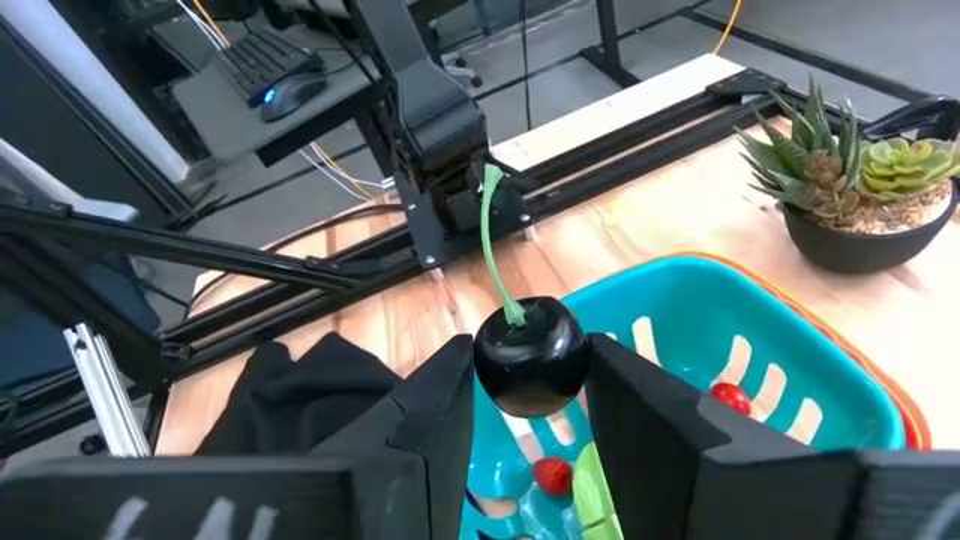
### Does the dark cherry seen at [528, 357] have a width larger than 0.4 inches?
Yes.

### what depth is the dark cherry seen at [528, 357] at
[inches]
About 3.7 inches.

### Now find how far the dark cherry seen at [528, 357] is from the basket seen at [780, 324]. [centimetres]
About 23.9 centimetres.

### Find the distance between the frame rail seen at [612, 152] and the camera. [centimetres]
About 56.6 centimetres.

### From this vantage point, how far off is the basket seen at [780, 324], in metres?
About 0.273 metres.

